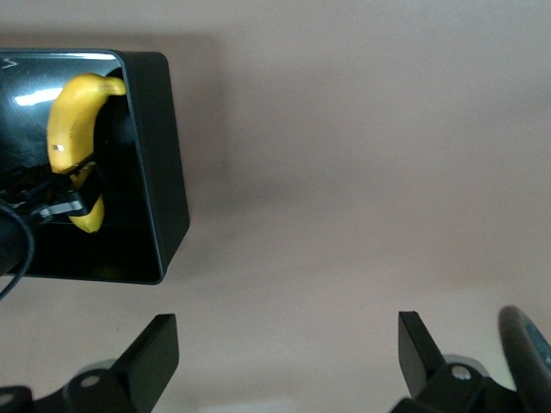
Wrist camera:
- What does the arm have to do, in the gripper's frame, to bring its fingertips to the banana? Measure in mm. Number only. Count right and down and forward as positive.
= [-209, -122, +215]
